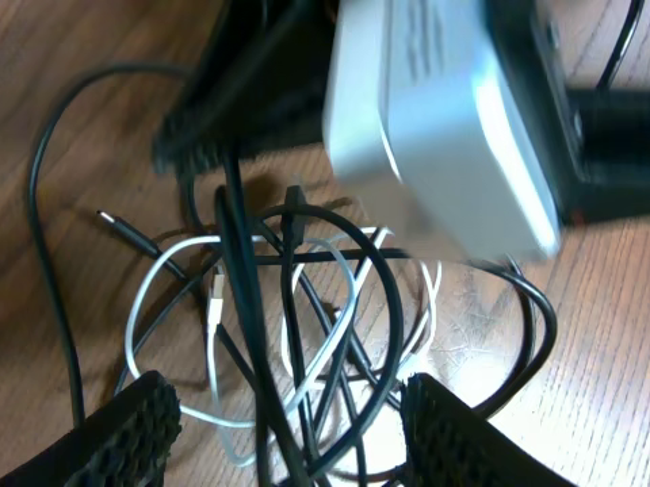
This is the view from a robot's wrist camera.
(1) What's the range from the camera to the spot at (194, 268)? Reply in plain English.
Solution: In camera coordinates, the spot at (194, 268) has a depth of 22.3 cm.
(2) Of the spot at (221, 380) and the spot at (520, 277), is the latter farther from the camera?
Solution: yes
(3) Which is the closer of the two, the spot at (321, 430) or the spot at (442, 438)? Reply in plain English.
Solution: For the spot at (321, 430) versus the spot at (442, 438), closer to the camera is the spot at (442, 438).
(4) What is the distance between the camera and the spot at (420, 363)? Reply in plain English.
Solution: The spot at (420, 363) has a depth from the camera of 24.9 cm.
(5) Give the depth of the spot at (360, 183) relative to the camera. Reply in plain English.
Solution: The spot at (360, 183) sits 6.9 cm from the camera.
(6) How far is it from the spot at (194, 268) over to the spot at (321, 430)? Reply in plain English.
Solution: Taking depth into account, the spot at (194, 268) and the spot at (321, 430) are 10.5 cm apart.
